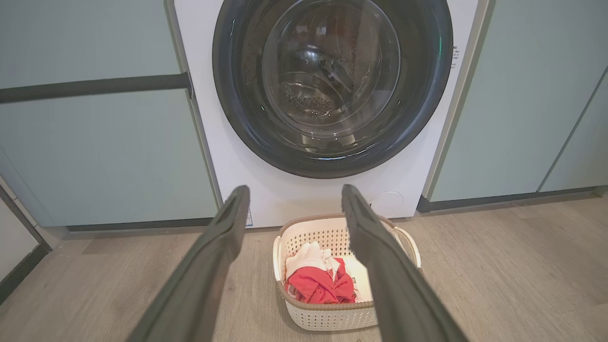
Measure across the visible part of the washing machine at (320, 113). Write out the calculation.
Real size ~ 59.9 cm
Edge pixels: (198, 113), (446, 113)
Size in pixels = 446 - 198 = 248 px
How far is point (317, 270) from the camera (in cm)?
50.4
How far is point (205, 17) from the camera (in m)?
0.436
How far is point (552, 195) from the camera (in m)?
0.815
